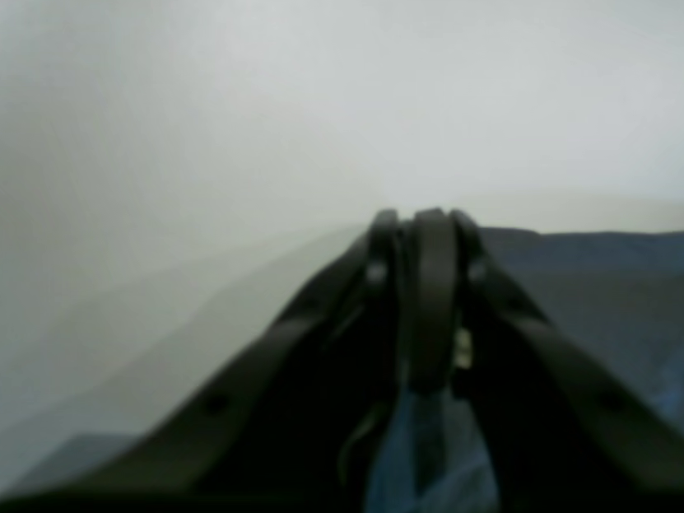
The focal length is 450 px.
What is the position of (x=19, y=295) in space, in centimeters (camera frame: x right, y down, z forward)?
(-6.8, 0.8, 10.8)

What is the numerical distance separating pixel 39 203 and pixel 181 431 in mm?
68

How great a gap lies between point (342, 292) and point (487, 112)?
7.3 centimetres

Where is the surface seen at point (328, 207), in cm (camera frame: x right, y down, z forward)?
(-0.3, -1.2, 11.8)

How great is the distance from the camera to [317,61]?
0.112m

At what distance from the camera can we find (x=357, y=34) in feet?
0.374

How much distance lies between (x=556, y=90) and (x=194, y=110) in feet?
0.336

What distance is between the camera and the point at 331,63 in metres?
0.113

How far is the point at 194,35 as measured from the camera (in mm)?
106

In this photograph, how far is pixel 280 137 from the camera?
0.112m

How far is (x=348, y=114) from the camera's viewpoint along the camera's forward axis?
115 mm

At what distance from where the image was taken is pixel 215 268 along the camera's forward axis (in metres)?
0.114

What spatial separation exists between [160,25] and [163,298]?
60 mm

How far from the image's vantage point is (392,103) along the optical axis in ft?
0.386

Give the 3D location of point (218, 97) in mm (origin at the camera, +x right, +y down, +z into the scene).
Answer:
(-27, -36, 108)

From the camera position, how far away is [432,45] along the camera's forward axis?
0.119 m

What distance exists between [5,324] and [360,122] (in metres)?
0.091
